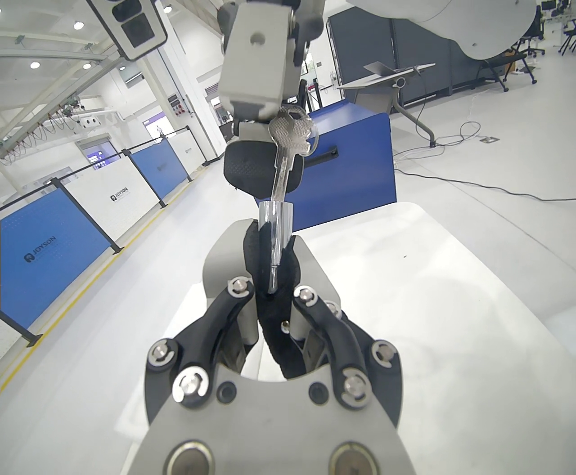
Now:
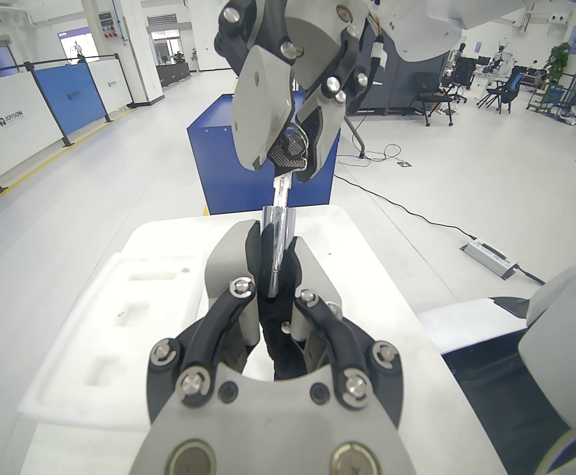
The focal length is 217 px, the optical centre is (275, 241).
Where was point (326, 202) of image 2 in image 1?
[393, 201]
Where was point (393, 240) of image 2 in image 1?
[497, 231]
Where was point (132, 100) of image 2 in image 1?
[205, 160]
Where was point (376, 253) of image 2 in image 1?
[477, 249]
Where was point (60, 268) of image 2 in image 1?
[165, 305]
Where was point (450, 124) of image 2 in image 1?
[533, 82]
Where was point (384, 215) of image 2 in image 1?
[478, 203]
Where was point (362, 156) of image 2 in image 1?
[433, 145]
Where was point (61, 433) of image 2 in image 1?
hidden
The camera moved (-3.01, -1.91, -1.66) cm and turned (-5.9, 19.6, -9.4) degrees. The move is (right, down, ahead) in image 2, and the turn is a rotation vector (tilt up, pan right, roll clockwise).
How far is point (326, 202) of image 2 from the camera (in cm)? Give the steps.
In image 1: (393, 201)
Lens distortion: small
With the camera's turn undone = (393, 201) rotated by (5.9, -19.6, 9.4) degrees = (317, 196)
Disparity in x = 317 − 326 = -9 px, too small to triangulate
Estimated depth ≈ 71.5 cm
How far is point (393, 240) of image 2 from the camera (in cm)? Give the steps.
In image 1: (497, 231)
Lens distortion: too large to triangulate
Estimated depth ≈ 144.1 cm
